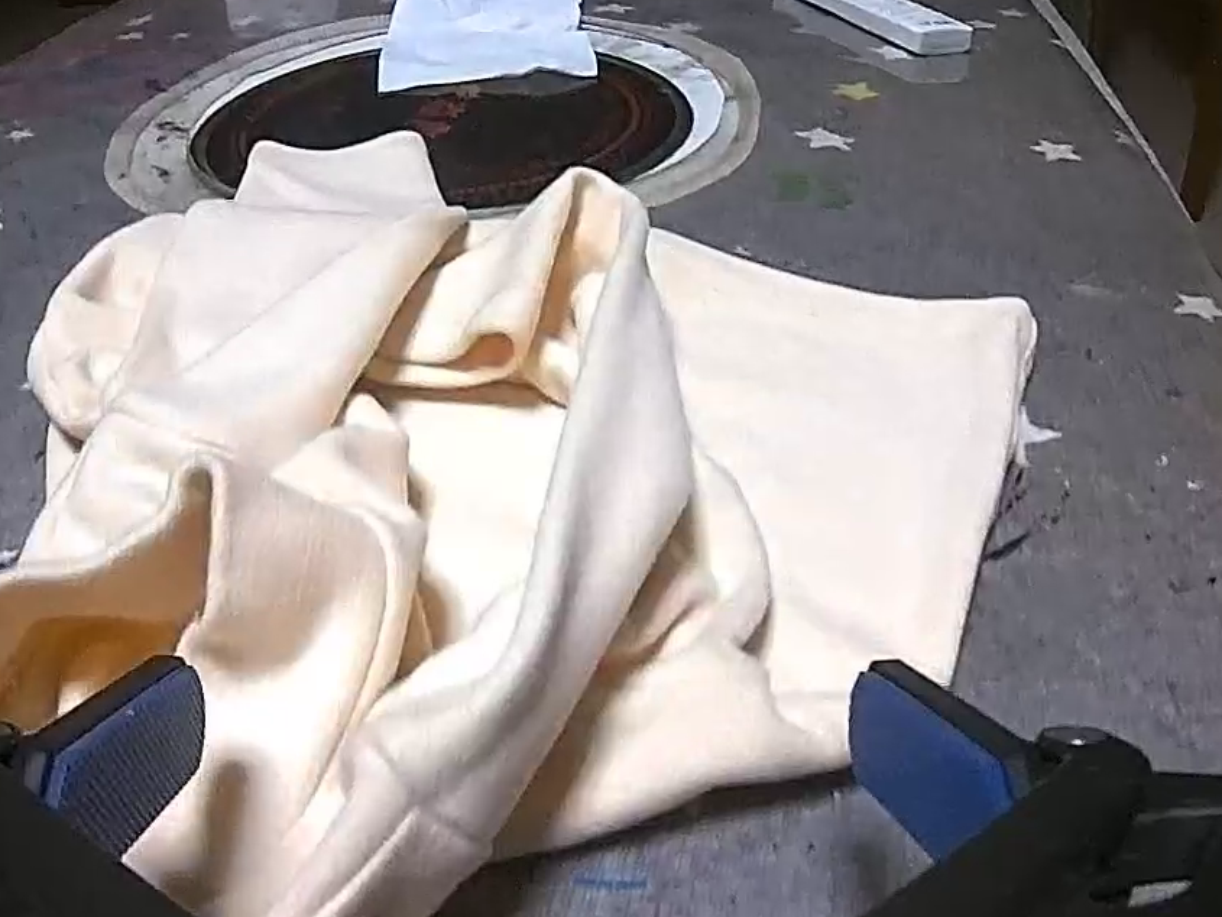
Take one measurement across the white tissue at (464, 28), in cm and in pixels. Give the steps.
Real size ≈ 11.1 cm
Edges: (389, 34), (580, 20)
Size in the image = sqrt((580 - 389)^2 + (34 - 20)^2) = 192 px
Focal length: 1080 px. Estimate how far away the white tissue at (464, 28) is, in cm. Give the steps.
Depth = focal length * real size / size in the image = 1080 * 11.1 / 192 = 62.4 cm
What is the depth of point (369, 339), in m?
0.268
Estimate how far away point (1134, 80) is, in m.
2.594
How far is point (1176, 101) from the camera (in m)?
2.451
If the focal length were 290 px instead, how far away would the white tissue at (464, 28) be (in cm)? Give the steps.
Depth = focal length * real size / size in the image = 290 * 11.1 / 192 = 16.8 cm
